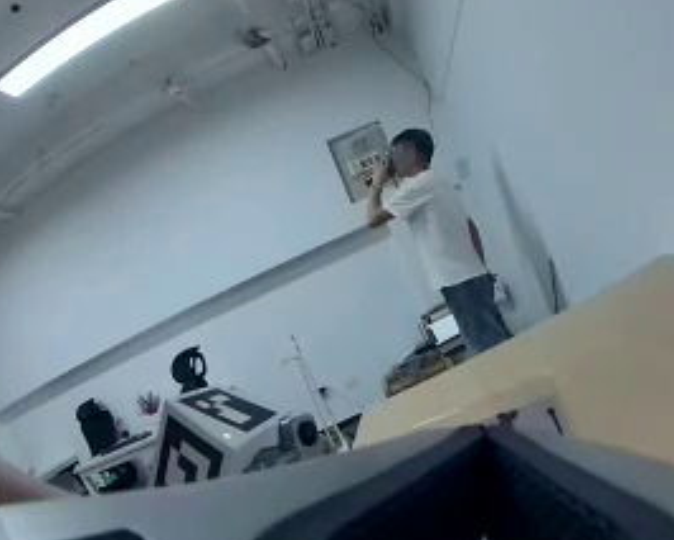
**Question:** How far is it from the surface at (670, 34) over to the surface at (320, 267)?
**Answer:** About 278.7cm.

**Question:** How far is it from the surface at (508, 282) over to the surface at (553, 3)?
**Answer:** About 224.7cm.

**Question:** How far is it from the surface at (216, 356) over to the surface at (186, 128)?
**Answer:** About 188.4cm.

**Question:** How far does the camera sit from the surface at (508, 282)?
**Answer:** About 277.4cm.

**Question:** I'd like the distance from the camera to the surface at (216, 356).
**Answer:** About 335.7cm.

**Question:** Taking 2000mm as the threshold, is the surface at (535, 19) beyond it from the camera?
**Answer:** No.

